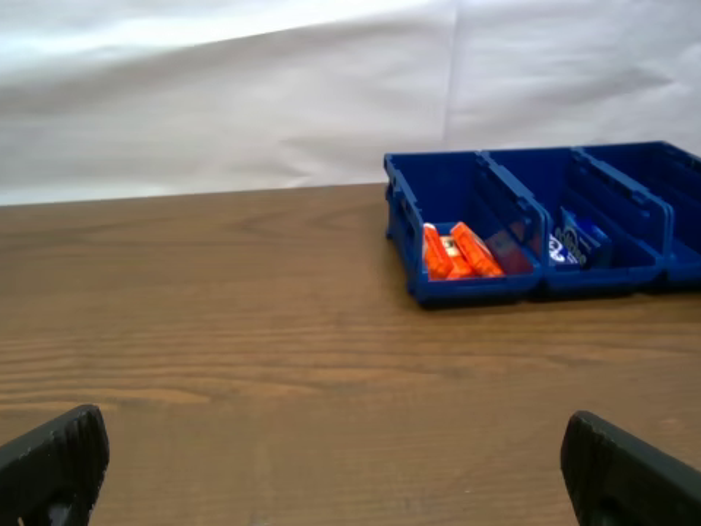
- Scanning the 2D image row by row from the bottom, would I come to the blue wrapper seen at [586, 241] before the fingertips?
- No.
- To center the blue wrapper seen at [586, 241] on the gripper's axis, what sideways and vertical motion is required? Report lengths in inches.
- In the gripper frame, pointing the fingers straight at the blue wrapper seen at [586, 241] calls for a shift of 8.2 inches to the right and 3.6 inches down.
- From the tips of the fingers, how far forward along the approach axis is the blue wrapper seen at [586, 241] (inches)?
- Still 12.6 inches.
